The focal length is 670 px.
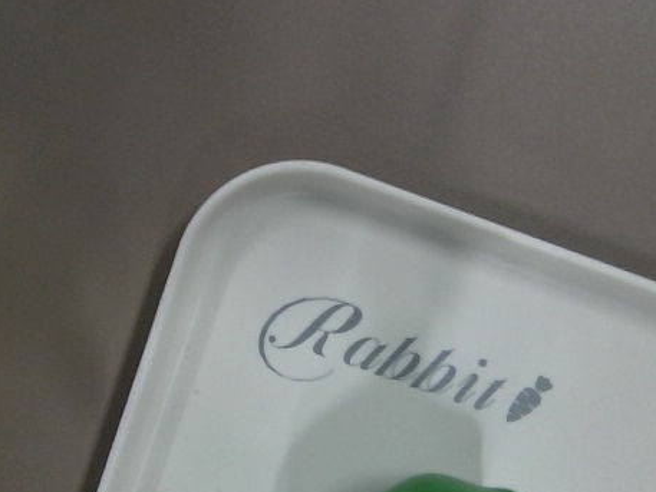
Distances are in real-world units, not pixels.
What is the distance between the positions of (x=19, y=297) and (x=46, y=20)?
0.079 m

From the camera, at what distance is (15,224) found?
190 mm

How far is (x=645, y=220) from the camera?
0.668ft

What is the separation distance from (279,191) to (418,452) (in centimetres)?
9.1

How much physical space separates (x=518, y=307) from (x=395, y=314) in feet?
0.121

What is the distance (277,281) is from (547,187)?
84 mm

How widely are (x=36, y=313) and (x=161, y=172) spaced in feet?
0.184

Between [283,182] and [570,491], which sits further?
[570,491]

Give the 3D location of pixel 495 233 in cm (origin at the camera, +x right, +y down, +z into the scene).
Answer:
(4.7, -0.4, 19.0)

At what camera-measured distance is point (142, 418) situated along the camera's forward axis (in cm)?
19.0

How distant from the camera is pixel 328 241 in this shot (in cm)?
19.6

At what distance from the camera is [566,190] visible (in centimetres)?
20.1

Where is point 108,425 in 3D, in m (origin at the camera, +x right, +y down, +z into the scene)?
(-0.067, 0.054, 0.197)

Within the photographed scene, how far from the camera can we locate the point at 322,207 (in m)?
0.194

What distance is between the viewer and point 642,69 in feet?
0.654

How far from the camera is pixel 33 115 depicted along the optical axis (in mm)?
188

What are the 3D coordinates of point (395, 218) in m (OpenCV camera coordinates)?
(0.019, -0.008, 0.194)

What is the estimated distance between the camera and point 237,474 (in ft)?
0.659

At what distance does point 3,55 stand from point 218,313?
9.5 cm
